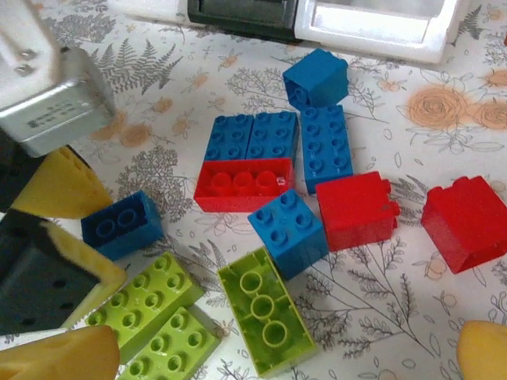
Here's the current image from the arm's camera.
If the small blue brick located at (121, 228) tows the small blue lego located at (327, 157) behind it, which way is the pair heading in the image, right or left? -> left
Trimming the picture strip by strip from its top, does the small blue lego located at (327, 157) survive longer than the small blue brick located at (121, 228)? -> no
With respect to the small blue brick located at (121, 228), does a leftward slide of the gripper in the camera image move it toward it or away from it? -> toward it
